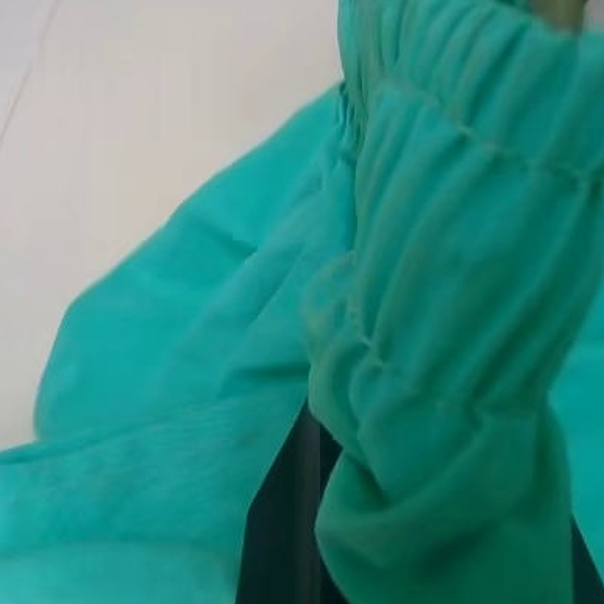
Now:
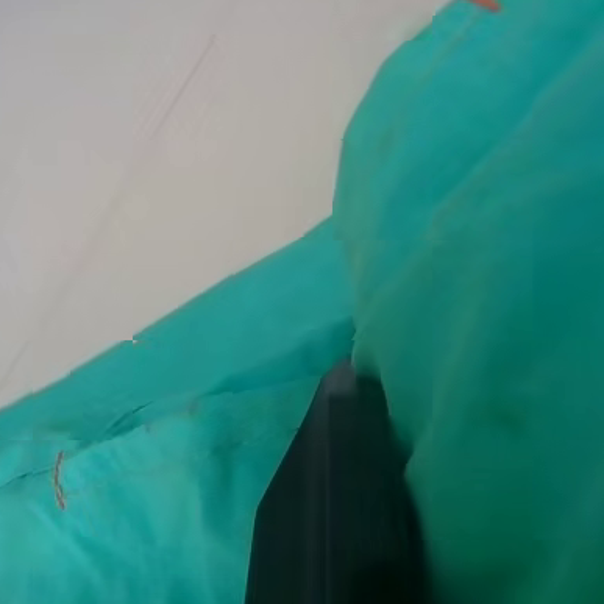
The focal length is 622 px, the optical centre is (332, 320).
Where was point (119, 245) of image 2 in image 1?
out of view
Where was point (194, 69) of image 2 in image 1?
out of view
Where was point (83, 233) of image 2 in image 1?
out of view
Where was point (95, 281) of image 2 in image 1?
out of view
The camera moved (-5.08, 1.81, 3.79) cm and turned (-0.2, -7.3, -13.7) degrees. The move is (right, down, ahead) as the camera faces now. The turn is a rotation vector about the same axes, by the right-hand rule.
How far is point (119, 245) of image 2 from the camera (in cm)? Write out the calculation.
In image 1: out of view, so can't triangulate
Depth by eye: about 25.2 cm
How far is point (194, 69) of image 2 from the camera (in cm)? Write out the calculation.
In image 1: out of view, so can't triangulate
Depth by eye: about 30.8 cm
